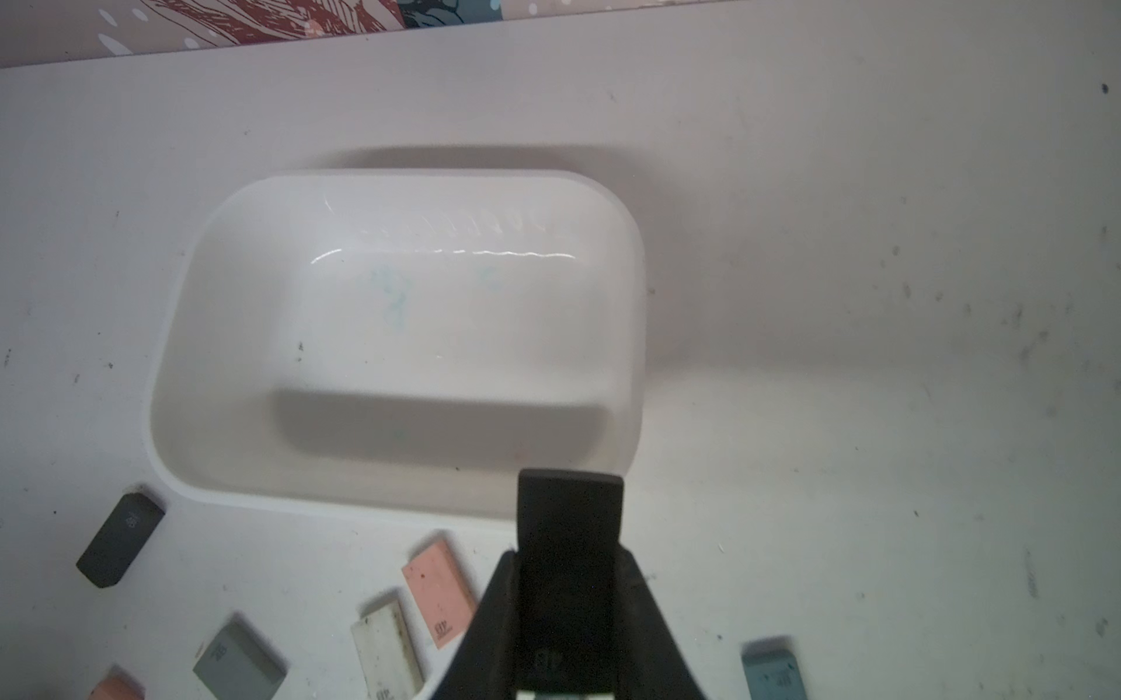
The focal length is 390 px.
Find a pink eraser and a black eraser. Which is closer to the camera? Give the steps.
Pink eraser: pixel (445, 601), depth ≈ 21.3 cm
Black eraser: pixel (122, 535), depth ≈ 23.8 cm
Comparison: 21.3 < 23.8
Answer: pink eraser
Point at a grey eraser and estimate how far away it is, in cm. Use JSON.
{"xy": [239, 672], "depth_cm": 21.4}
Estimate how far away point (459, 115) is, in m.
0.30
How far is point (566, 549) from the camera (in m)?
0.09
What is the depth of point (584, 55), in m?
0.30
